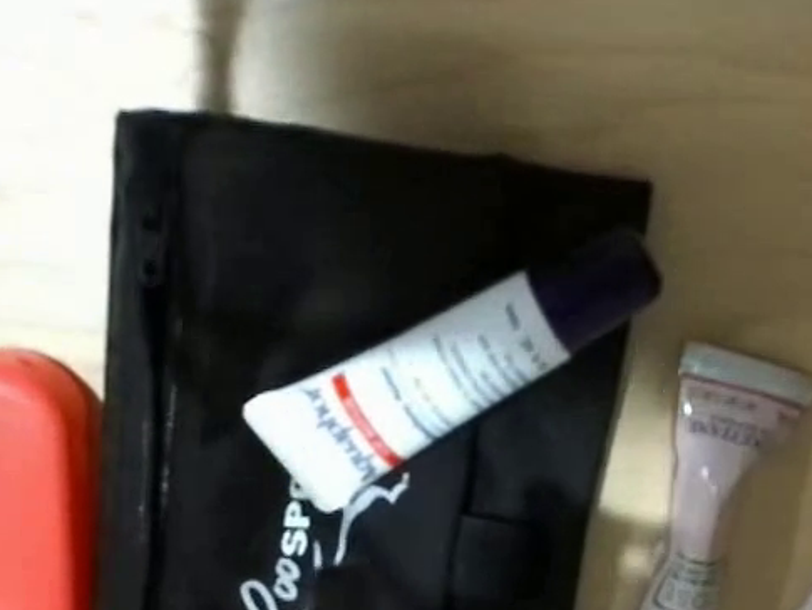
Someone told to hand over the right one of the black pouch and the dark purple cap at 596,290, as seen in this photo, gives the black pouch. Was that wrong?
yes
If someone named the wrong side of the black pouch for the dark purple cap at 596,290 from the camera's view, which side would the error say: left or right?
left
